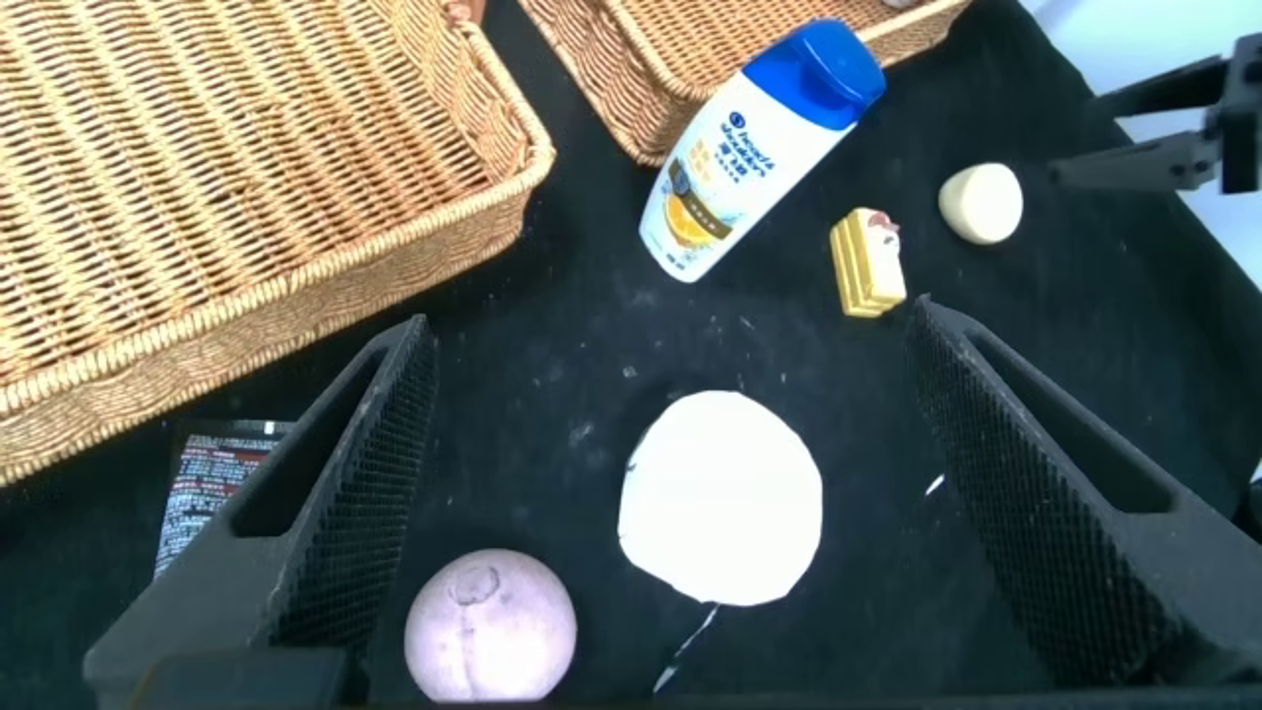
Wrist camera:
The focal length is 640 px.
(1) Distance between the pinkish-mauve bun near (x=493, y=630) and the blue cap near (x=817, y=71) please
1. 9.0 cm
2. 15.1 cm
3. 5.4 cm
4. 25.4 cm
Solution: 4
